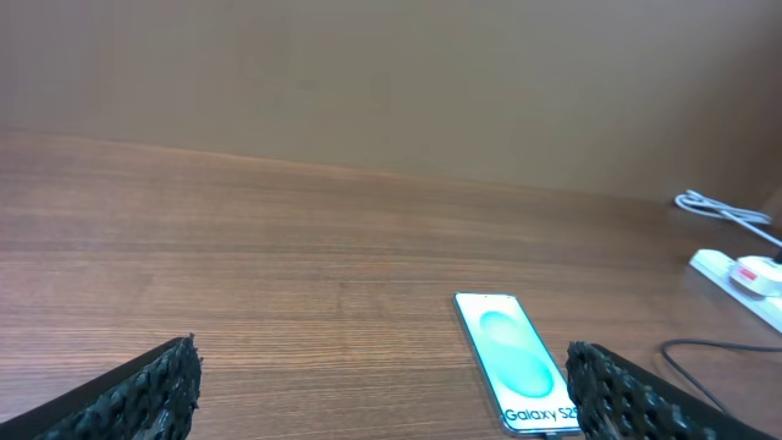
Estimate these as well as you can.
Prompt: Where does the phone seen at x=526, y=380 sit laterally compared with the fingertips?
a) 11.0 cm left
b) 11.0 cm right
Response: b

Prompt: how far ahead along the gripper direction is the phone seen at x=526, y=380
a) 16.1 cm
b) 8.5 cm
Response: a

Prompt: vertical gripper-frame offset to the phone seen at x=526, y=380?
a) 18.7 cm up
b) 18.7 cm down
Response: b

